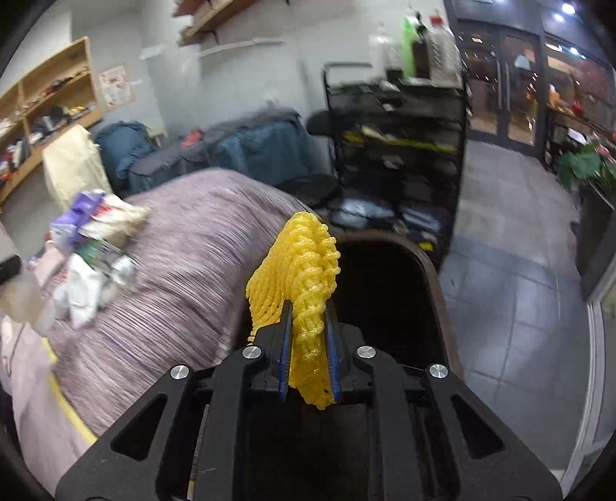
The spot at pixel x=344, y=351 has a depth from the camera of 76 mm.
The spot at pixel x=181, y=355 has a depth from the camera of 171 mm.
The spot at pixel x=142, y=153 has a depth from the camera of 1810 mm.
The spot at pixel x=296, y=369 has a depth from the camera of 106 mm.
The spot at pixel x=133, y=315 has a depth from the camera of 168 mm.
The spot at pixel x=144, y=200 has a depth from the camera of 437 mm.
